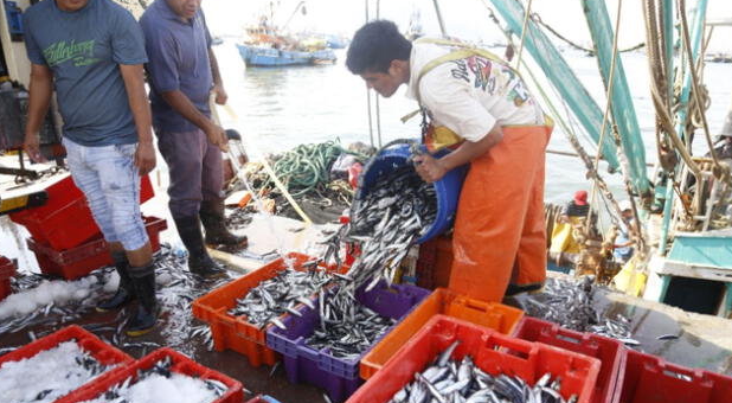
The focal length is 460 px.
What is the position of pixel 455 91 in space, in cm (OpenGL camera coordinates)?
(55, 68, -283)

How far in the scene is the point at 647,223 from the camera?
8463mm

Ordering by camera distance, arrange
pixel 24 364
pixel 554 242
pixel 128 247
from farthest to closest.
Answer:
1. pixel 554 242
2. pixel 128 247
3. pixel 24 364

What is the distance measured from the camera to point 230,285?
143 inches

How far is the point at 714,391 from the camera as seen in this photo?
254cm

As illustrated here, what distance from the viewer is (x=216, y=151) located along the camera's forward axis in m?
4.86

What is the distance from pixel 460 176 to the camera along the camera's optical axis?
11.4ft

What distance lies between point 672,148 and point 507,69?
3.34 meters

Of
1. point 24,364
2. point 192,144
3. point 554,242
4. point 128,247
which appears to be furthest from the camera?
point 554,242

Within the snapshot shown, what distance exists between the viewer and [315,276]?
12.7 ft

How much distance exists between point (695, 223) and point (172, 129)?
673 centimetres

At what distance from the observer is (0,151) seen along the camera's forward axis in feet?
13.3

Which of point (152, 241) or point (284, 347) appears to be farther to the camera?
point (152, 241)

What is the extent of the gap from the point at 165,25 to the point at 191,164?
1.22 metres

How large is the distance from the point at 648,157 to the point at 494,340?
2404 centimetres

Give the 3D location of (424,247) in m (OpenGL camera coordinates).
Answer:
(0.50, -0.39, -3.93)

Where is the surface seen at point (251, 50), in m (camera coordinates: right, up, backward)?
(-14.95, 19.77, -60.14)

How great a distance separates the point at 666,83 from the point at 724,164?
83.3 inches

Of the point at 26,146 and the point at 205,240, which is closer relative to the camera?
the point at 26,146

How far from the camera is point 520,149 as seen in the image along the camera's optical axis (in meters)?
3.12

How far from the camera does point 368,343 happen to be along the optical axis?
10.3 feet

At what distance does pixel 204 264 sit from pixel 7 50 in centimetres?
260

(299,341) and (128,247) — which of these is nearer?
(299,341)
